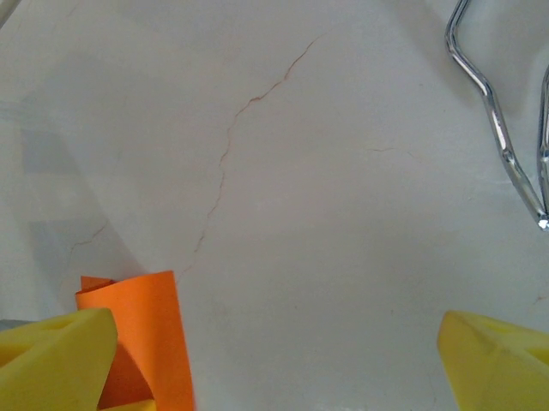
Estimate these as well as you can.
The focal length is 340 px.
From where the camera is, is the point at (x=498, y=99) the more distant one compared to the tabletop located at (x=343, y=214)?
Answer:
No
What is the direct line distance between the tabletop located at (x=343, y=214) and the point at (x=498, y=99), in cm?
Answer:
Approx. 8.0 centimeters
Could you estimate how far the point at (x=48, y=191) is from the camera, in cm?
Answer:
Approx. 36.4 centimeters
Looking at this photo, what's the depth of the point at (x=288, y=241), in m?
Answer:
Approx. 0.190 meters
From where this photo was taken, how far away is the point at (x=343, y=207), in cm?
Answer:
Approx. 17.0 centimeters
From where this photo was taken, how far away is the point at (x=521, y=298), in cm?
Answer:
Approx. 12.9 centimeters
